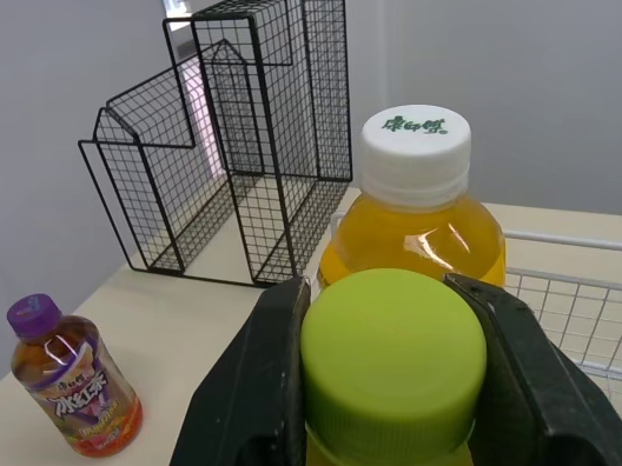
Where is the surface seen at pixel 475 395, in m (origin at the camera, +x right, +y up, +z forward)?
(0.025, -0.025, 0.068)

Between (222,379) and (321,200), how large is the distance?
62.6 cm

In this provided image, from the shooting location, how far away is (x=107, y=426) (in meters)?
0.373

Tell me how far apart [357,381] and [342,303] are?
0.016 metres

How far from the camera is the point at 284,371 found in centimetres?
6.3

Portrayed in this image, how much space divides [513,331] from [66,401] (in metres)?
0.362

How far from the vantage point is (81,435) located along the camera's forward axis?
367mm

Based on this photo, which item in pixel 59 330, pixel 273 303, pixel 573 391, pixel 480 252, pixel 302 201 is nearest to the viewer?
pixel 573 391

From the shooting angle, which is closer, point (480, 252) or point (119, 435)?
point (480, 252)

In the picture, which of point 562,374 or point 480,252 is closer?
point 562,374

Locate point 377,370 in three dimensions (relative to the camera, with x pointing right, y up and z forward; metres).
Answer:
(0.010, -0.021, 0.069)

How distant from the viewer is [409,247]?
0.364ft

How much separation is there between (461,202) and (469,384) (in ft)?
0.195

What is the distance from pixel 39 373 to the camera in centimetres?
33.0

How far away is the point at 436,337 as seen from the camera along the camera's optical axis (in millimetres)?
72

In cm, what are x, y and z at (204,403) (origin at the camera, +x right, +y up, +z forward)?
(-1.4, -2.3, 6.2)

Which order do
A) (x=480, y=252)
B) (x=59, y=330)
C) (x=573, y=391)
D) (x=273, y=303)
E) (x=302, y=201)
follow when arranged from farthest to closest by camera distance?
(x=302, y=201), (x=59, y=330), (x=480, y=252), (x=273, y=303), (x=573, y=391)

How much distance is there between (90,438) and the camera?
1.216 ft

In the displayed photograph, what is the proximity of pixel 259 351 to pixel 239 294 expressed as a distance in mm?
478

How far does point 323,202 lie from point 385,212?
0.571 meters

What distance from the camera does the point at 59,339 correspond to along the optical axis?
0.337 m

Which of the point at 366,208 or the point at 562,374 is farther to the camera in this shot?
the point at 366,208

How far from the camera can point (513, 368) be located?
0.204 ft
